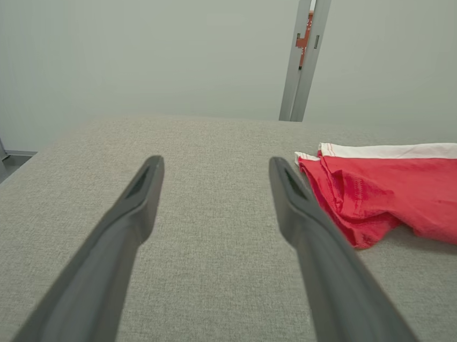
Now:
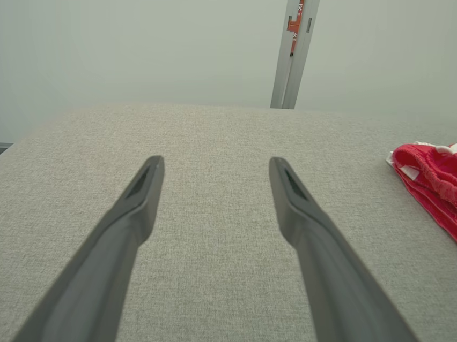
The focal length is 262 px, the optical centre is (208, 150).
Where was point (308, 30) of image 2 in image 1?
[316, 46]
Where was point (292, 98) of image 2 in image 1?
[300, 111]
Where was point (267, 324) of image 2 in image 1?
[284, 318]
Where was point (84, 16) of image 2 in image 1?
[103, 32]
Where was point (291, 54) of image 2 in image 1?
[299, 68]
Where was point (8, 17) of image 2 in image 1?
[32, 33]
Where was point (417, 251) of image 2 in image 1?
[422, 255]
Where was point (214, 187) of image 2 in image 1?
[230, 194]
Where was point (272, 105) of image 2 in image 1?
[280, 117]
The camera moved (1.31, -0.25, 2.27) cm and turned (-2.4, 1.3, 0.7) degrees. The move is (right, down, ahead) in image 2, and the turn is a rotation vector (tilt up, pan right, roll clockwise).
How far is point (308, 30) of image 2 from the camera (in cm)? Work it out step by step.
Same point in image 1: (316, 46)
Lens distortion: small
Without the rotation = (316, 46) rotated by (2.4, -1.3, -0.7) degrees = (310, 33)
Parallax in y = 33 - 30 = 3 px, too small to triangulate
Depth by eye ≈ 68.9 cm
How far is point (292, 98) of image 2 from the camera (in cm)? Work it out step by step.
Same point in image 1: (300, 111)
Lens distortion: small
Without the rotation = (300, 111) rotated by (2.4, -1.3, -0.7) degrees = (293, 99)
Parallax in x = 293 - 292 = 1 px, too small to triangulate
Depth by eye ≈ 79.0 cm
